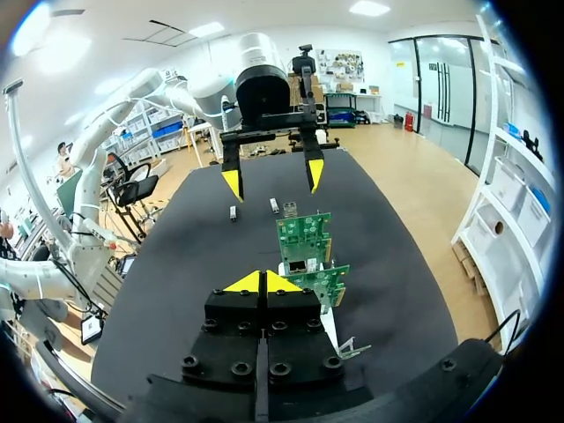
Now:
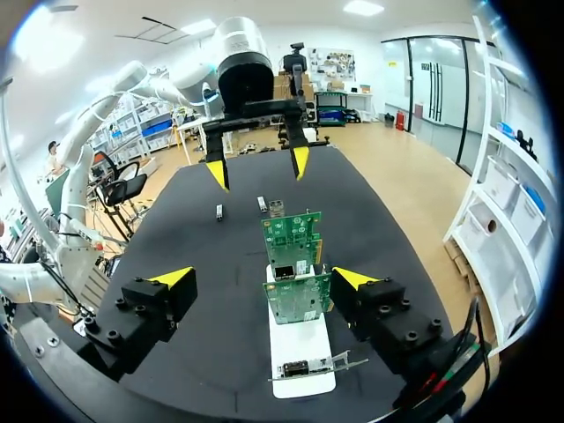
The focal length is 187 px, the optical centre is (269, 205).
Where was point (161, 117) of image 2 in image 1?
[171, 119]
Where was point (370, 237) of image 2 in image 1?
[377, 237]
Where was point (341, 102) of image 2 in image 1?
[350, 103]
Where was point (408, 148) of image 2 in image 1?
[417, 149]
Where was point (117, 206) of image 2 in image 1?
[129, 207]
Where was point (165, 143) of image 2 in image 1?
[175, 144]
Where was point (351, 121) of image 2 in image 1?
[360, 122]
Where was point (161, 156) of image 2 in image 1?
[172, 157]
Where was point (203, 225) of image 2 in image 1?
[216, 225]
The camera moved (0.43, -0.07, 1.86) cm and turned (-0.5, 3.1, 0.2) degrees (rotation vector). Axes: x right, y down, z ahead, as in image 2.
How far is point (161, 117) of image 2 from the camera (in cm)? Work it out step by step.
In image 1: (171, 119)
Lens distortion: too large to triangulate
Estimated depth ≈ 320.8 cm
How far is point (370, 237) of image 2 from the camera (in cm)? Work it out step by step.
In image 1: (377, 237)
Lens distortion: too large to triangulate
Estimated depth ≈ 33.1 cm
